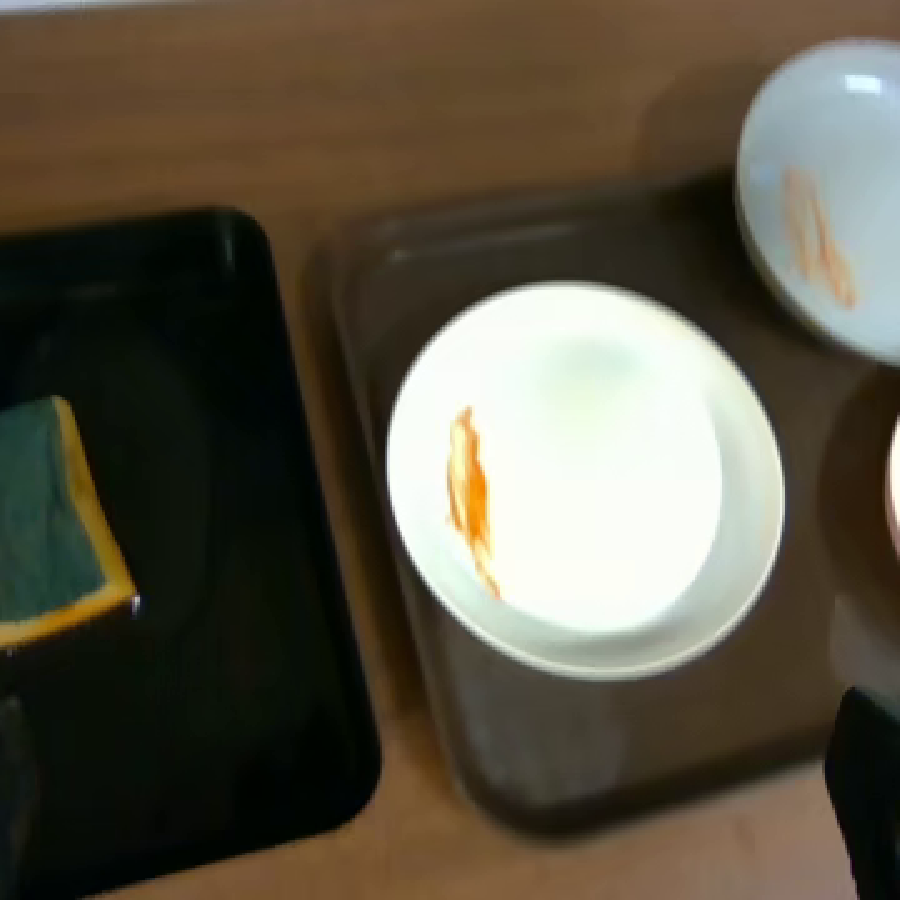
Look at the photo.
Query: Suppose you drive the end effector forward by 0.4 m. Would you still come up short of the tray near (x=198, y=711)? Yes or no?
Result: No.
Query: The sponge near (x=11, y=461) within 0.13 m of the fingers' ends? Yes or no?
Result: No.
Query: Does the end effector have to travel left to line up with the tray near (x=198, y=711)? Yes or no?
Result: Yes.
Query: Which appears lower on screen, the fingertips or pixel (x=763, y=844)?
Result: Pixel (x=763, y=844).
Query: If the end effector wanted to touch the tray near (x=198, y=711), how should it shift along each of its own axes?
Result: Left 0.099 m, down 0.175 m, forward 0.186 m.
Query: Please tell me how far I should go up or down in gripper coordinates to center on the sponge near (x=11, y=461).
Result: Down 0.077 m.
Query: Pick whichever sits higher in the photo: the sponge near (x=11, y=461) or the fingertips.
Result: The sponge near (x=11, y=461).
